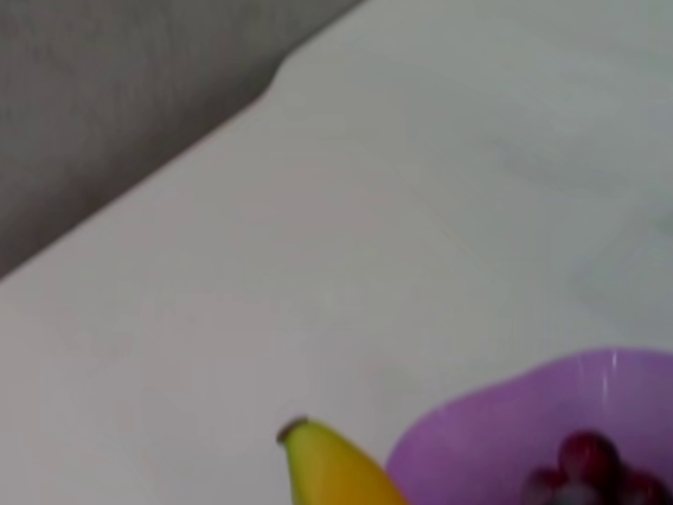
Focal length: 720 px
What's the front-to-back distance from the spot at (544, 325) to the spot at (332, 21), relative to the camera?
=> It's 20 cm deeper.
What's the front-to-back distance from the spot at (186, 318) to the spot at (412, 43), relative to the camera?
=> It's 12 cm deeper.
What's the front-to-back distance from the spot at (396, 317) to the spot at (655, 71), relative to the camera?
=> It's 8 cm deeper.
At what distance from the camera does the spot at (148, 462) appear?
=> Looks like 36 cm.
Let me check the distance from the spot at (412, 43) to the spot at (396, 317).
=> Estimated: 24 cm.
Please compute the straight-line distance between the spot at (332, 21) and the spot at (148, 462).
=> Just about 36 cm.
